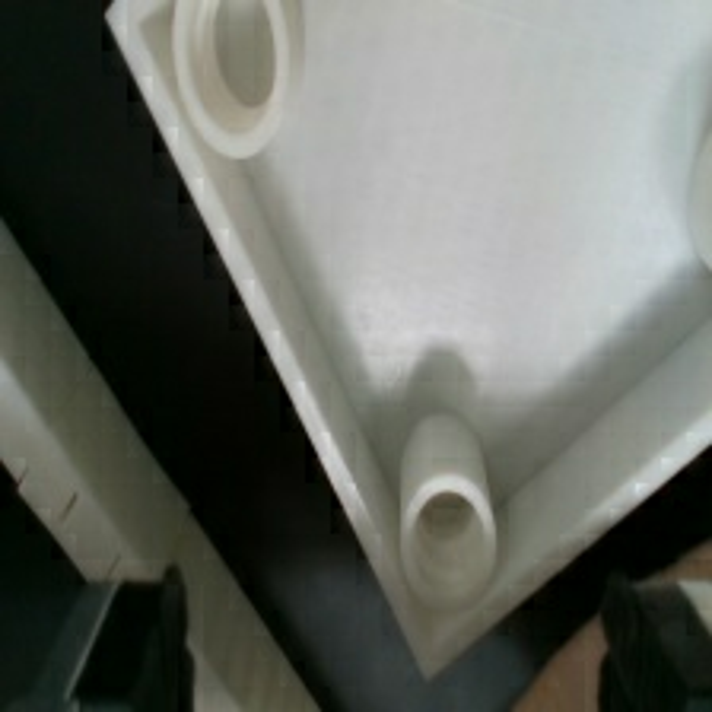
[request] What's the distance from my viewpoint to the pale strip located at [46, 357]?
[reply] 18.2 cm
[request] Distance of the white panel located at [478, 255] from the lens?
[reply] 17.6 cm
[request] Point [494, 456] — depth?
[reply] 19.4 cm
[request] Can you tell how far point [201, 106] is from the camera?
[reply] 14.6 cm
